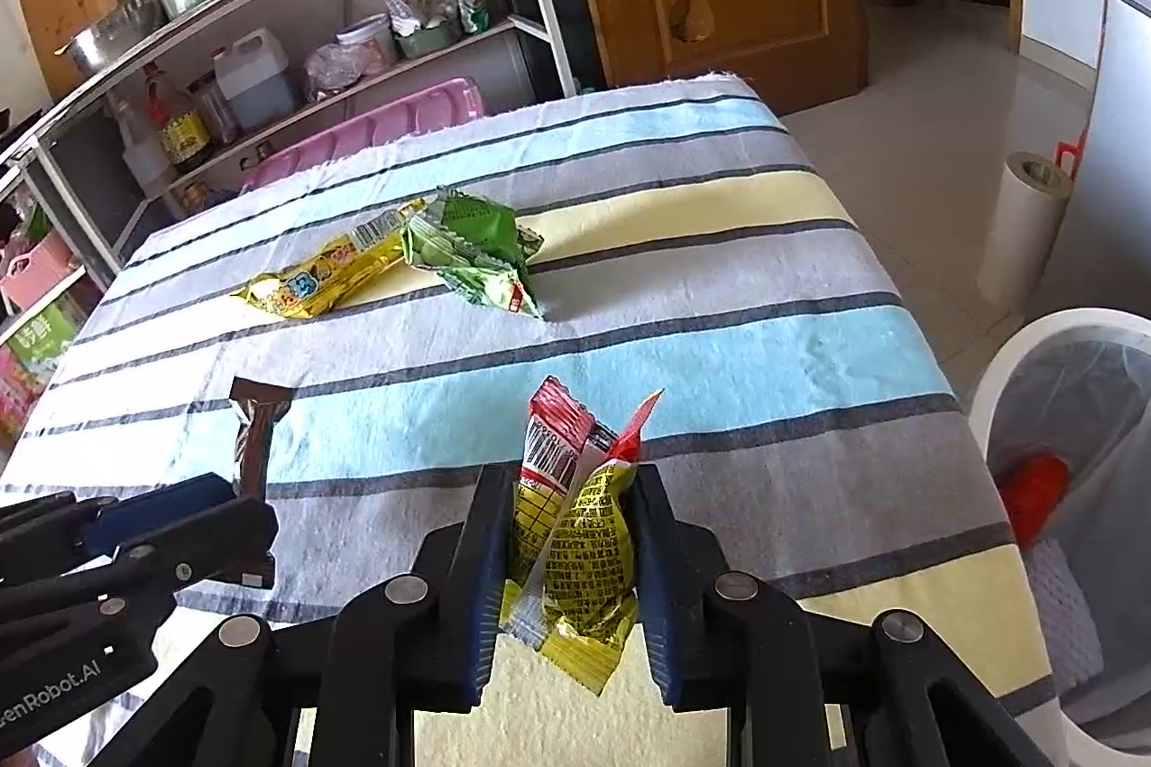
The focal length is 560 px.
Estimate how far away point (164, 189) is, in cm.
102.5
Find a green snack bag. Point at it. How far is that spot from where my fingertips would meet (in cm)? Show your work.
Where the fingertips would meet: at (570, 499), depth: about 12.9 cm
Green snack bag: at (465, 237), depth: about 20.6 cm
Ahead = object depth - fingertip depth = 20.6 - 12.9 = 7.7 cm
Right of the fingertips: about -3.9 cm
Down from the fingertips: about -7.8 cm
Total distance = sqrt(ahead^2 + right^2 + down^2) = sqrt(7.7^2 + (-3.9)^2 + (-7.8)^2) = 11.6 cm
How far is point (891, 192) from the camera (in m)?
1.02
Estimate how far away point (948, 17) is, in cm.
181.3
